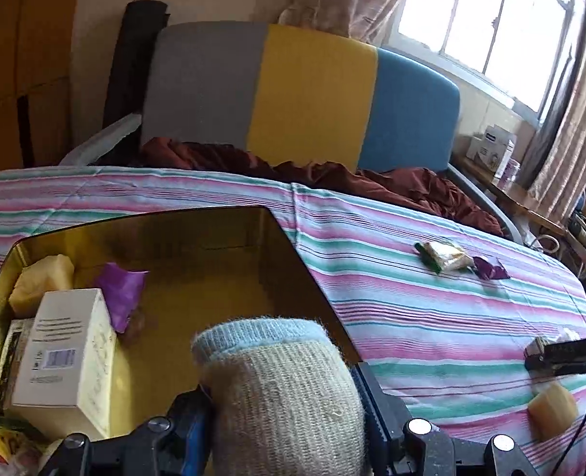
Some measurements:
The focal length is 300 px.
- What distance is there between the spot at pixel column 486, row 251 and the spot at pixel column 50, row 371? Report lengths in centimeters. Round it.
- approx 63 cm
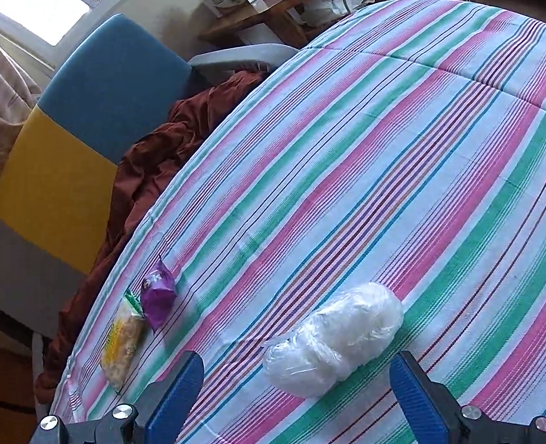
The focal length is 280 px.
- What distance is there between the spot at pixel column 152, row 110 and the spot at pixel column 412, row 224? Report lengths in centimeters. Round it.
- approx 81 cm
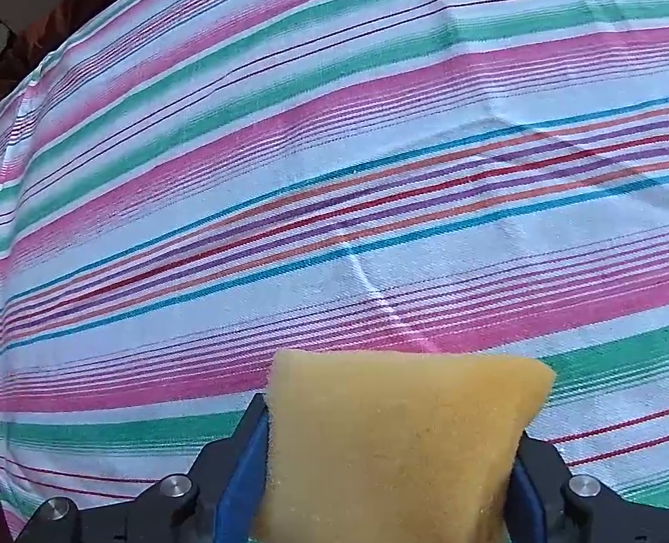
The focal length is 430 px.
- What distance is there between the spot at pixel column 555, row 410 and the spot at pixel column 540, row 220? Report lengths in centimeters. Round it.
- approx 6 cm
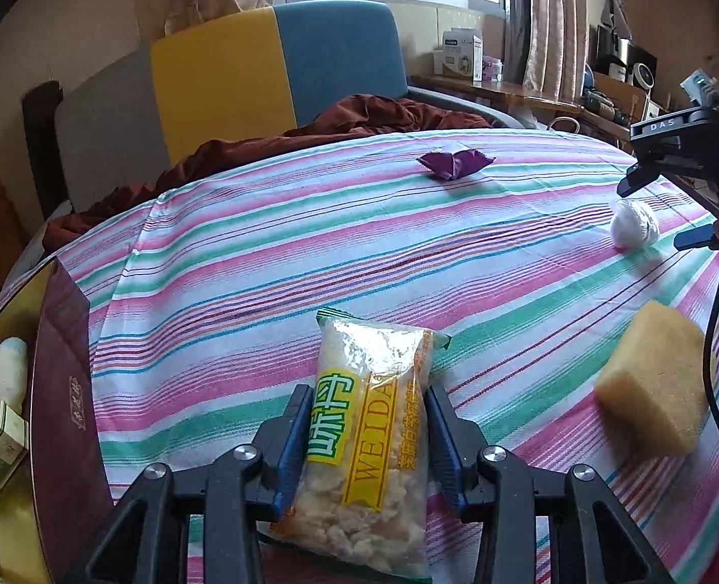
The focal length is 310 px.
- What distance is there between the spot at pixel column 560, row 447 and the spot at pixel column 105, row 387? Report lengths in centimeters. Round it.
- approx 24 cm
